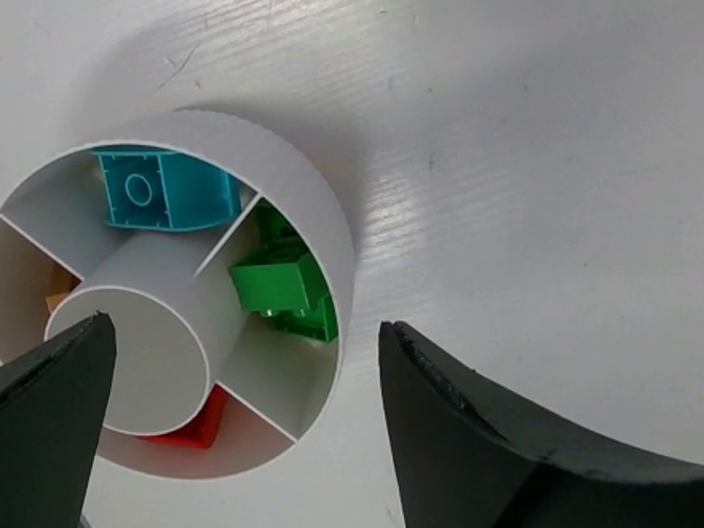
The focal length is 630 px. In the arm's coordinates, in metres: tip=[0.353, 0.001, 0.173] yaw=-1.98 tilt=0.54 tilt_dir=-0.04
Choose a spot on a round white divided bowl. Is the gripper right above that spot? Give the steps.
Round white divided bowl: at (187, 340)
Going straight down, the gripper lands at: (304, 222)
Gap right in the picture ≈ -0.034 m
Gap up in the picture ≈ -0.033 m
Picture right, in the arm's axes = (cos(yaw), sin(yaw)) = (cos(-1.98), sin(-1.98)) = (-0.398, -0.917)
Picture up, in the arm's axes = (-sin(yaw), cos(yaw)) = (0.917, -0.398)
Move = gap right × picture right + gap up × picture up = -0.034 × (-0.398, -0.917) + (-0.033) × (0.917, -0.398) = (-0.017, 0.044) m
Goal = tip + move = (0.353, 0.001) + (-0.017, 0.044) = (0.336, 0.045) m
Distance to move = √((-0.017)² + 0.044²) = 0.047 m
Lined up (within 0.02 m)? 0.047 ≥ 0.02, so no
